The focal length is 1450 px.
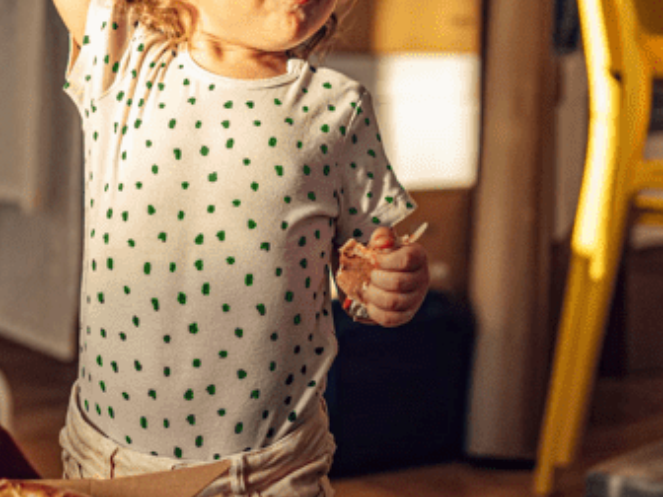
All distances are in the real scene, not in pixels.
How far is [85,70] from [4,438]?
1.21 feet

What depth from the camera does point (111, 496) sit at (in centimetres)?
102

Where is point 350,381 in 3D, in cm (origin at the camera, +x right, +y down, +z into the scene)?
(3, 24, 269)

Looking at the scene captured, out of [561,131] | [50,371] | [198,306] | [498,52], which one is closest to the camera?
[198,306]

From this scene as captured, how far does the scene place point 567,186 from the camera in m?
4.38

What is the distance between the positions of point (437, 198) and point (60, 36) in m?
0.81

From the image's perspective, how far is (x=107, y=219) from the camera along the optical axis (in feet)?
4.26

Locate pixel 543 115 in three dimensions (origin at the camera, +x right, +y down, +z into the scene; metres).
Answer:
(0.41, -0.26, 2.81)

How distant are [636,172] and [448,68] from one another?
1.45 ft

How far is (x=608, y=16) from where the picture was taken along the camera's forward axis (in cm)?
259

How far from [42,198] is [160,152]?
64.7 inches

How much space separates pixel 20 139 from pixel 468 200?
0.90 metres

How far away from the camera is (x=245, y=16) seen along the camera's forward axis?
127 cm

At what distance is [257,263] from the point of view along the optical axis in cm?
125

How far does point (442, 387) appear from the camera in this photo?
2823 millimetres

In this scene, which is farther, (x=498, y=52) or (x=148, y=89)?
(x=498, y=52)

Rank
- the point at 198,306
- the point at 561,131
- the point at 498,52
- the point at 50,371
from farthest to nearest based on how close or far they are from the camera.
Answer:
the point at 561,131 → the point at 50,371 → the point at 498,52 → the point at 198,306

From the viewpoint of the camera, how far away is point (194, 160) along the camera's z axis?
4.16 feet

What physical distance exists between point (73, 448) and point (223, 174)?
294 millimetres

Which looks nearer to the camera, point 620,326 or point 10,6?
point 10,6

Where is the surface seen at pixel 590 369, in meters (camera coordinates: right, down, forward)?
(0.46, 0.21, 2.63)

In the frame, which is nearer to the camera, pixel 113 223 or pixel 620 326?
pixel 113 223

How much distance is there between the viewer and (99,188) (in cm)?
134
